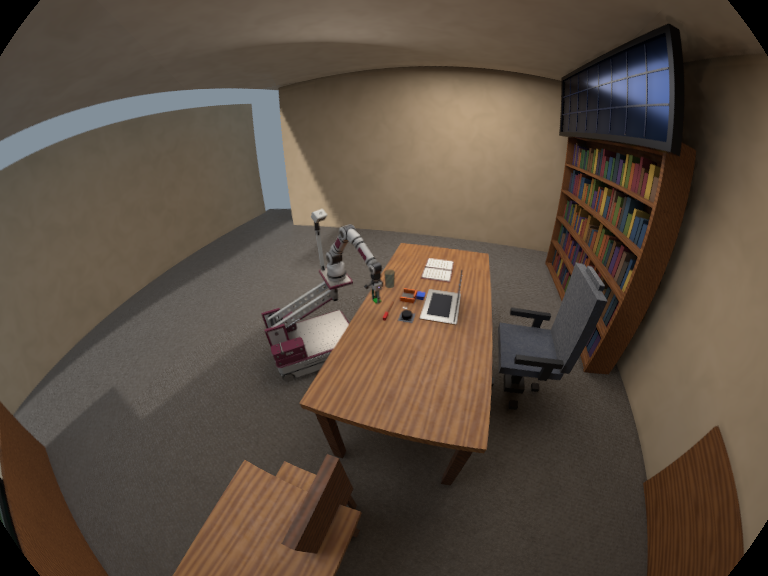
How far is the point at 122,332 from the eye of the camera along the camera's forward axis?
8.900ft

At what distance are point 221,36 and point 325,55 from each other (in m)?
1.704

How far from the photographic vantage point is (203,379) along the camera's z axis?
2.222 metres

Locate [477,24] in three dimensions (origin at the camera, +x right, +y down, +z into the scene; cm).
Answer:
(90.1, -253.9, 160.3)

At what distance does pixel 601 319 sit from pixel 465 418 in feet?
6.754

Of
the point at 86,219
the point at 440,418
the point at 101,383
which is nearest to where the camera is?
the point at 440,418

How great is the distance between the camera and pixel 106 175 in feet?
8.418

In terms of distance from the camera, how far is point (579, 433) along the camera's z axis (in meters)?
1.616

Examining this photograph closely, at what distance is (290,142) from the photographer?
4.854 meters

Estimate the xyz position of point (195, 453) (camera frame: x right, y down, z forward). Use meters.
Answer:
(-1.551, 1.362, 1.546)

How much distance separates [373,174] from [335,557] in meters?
5.215

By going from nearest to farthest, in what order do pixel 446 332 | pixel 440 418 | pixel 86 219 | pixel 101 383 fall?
pixel 440 418 < pixel 446 332 < pixel 101 383 < pixel 86 219

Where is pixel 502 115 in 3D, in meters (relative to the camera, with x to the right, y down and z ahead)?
(1.946, -2.832, 3.515)

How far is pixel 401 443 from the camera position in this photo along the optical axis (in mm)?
1783

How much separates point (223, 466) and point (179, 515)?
23.67 inches

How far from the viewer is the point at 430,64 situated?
10.813 ft

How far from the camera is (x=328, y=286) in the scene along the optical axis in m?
2.185

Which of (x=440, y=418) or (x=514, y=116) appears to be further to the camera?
(x=514, y=116)

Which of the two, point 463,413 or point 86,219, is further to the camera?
point 86,219

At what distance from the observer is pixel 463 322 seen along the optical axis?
1802 millimetres

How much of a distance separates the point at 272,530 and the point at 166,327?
10.881 feet

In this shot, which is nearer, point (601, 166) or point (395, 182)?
point (601, 166)

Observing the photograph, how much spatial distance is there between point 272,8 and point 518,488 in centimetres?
404.8
